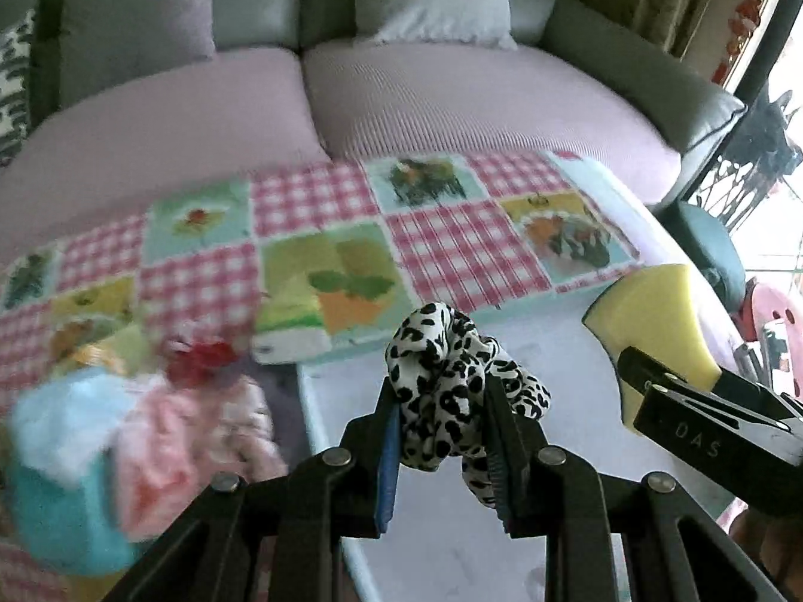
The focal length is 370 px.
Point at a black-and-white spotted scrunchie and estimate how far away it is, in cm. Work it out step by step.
Pixel: (438, 358)
Edge pixels: (416, 468), (491, 336)
Size in the image = √((491 − 416)² + (468 − 336)²) = 152 px
Actual size ≈ 5.0 cm
Depth = focal length × actual size ÷ size in the image = 370 × 5.0 ÷ 152 = 12.2 cm
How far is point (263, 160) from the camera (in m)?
0.394
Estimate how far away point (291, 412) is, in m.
0.215
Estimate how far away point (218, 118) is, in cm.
41.9
